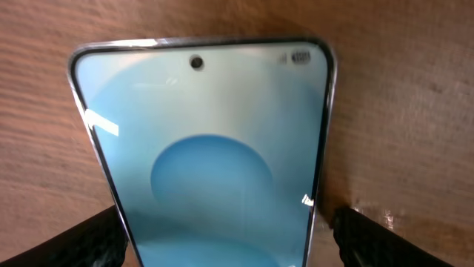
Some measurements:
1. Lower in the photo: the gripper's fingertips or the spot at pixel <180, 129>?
the gripper's fingertips
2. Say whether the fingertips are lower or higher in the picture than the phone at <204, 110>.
lower
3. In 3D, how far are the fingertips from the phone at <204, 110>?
5.0 cm
